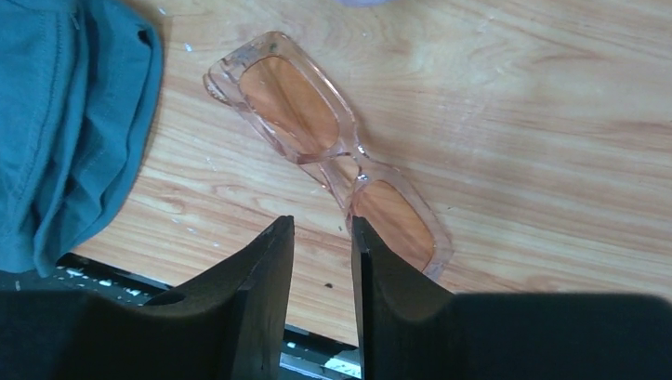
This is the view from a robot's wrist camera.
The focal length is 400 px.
- Checking: how far is the smooth wooden table at [551, 140] from my camera right now in centimeters?
= 18.2
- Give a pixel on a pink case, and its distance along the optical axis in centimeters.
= Not in frame.
- Find the soft crumpled blue-grey cloth. Give the pixel, then the depth in centimeters.
= [31, 94], 19.7 cm
